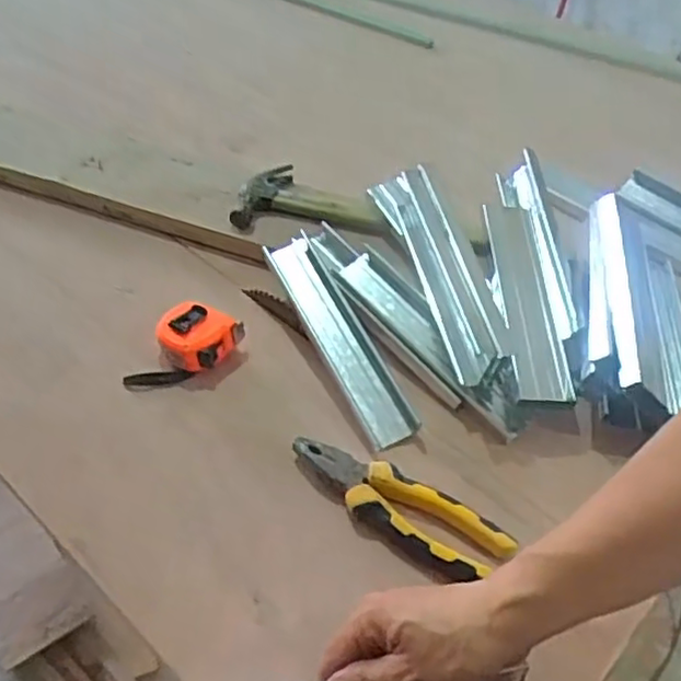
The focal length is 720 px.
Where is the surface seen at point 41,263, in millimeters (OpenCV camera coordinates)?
(-314, -81, 754)

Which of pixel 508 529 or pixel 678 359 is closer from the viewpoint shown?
pixel 508 529

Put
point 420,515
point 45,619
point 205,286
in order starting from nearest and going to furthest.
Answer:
point 420,515
point 205,286
point 45,619

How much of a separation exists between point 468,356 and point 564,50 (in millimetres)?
766

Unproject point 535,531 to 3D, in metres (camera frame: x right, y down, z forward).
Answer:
(0.158, 0.154, 0.579)

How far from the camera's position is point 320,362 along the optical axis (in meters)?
0.676

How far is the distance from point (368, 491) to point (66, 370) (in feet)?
0.998

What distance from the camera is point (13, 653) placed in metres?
1.175

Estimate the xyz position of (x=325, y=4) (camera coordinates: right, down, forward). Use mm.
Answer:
(-24, -553, 1184)

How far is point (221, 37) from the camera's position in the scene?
1145mm

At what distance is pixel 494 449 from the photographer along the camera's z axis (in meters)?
0.634

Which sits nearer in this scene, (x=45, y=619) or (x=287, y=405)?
(x=287, y=405)

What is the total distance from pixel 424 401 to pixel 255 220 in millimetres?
279

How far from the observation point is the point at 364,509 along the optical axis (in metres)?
0.567

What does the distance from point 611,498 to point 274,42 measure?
3.173 ft

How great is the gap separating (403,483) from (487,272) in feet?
0.862

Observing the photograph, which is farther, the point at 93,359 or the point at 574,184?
the point at 574,184

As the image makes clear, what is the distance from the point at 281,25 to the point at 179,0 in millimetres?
178

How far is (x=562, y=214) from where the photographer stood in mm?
863

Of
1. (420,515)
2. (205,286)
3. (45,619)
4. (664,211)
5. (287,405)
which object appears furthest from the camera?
(45,619)

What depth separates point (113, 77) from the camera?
3.355 feet

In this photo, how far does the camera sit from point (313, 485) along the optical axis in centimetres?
59.7

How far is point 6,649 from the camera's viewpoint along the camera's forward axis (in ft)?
3.867
